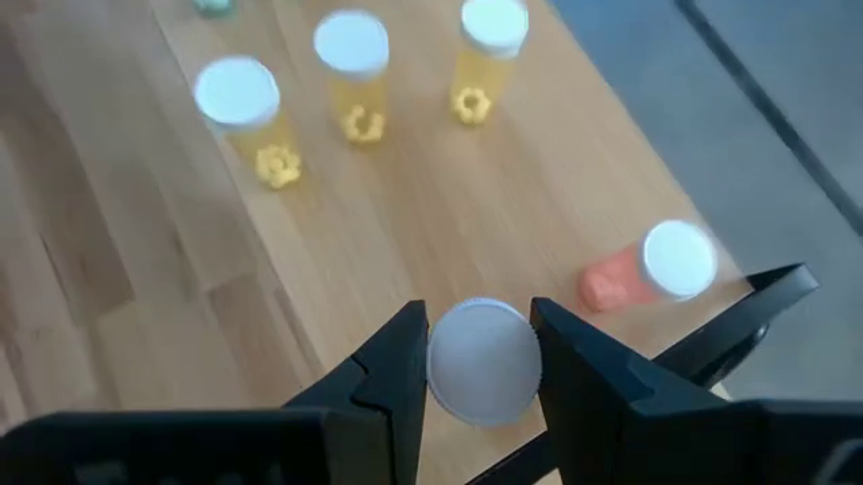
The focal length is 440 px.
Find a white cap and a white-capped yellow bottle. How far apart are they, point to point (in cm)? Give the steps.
White cap: pixel (483, 365), depth ≈ 9.0 cm
White-capped yellow bottle: pixel (475, 94), depth ≈ 20.5 cm
Difference in the image plane ≈ 9.5 cm
Depth difference = 20.5 − 9.0 = 11.5 cm
Straight-line distance = √(difference in the image plane² + depth difference²) = √(9.5² + 11.5²) = 14.9 cm
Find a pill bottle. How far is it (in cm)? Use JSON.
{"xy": [237, 99], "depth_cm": 14.6}
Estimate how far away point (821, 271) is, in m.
1.34
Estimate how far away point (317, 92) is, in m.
0.22
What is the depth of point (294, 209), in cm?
20.1
